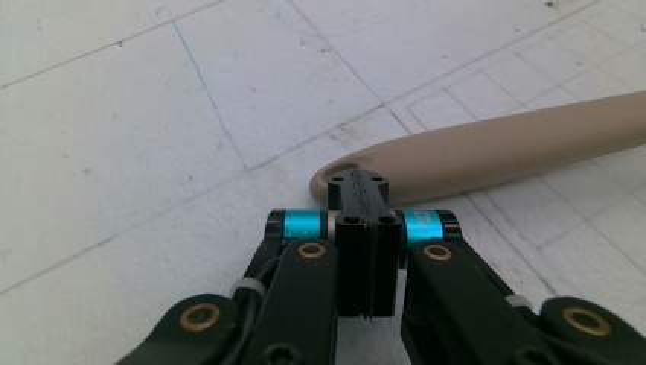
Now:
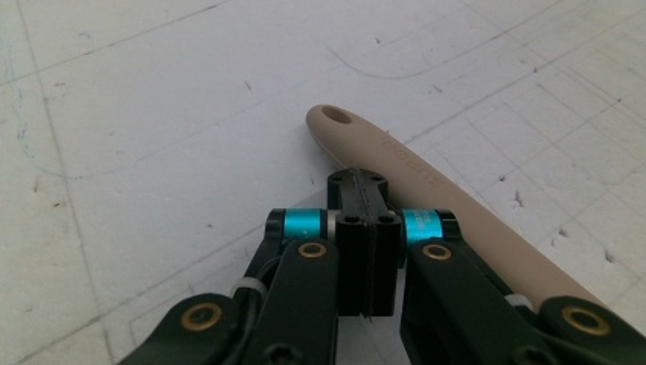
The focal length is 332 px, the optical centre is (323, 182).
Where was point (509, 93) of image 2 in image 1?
out of view
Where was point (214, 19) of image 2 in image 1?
out of view
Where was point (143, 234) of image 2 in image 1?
[395, 65]
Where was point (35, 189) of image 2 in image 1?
[303, 45]
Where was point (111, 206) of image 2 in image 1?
[364, 51]
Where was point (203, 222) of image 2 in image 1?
[438, 58]
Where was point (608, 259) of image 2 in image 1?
out of view
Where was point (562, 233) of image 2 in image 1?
out of view
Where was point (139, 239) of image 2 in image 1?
[393, 68]
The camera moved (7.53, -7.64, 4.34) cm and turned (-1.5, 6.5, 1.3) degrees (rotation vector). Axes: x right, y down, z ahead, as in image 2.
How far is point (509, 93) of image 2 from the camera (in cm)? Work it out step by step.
Match in image 1: out of view, so can't triangulate
Depth ≈ 13.9 cm
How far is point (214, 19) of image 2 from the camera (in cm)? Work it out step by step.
Match in image 1: out of view, so can't triangulate
Depth ≈ 17.0 cm
